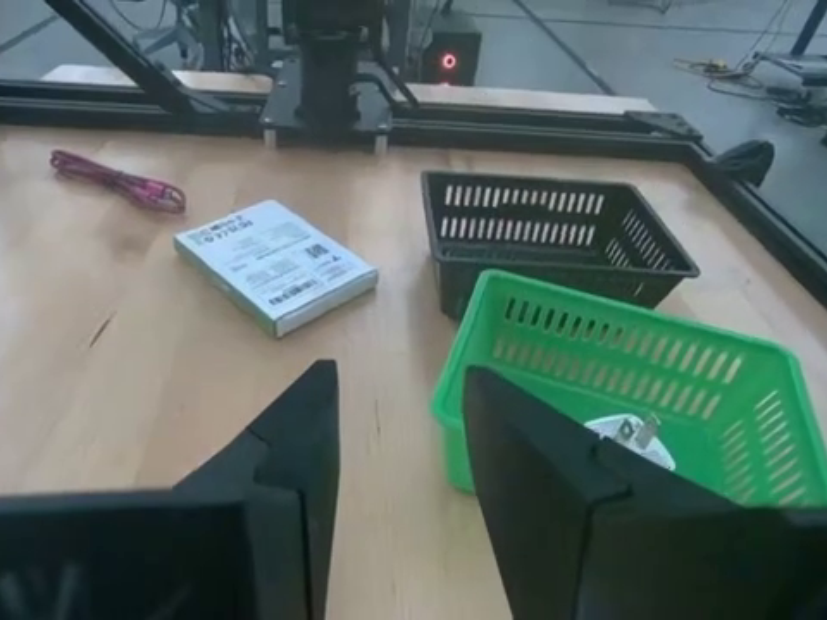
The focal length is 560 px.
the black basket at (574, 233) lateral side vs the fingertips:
right
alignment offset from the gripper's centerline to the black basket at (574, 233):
right: 146 millimeters; down: 38 millimeters
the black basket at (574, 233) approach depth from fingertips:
314 millimeters
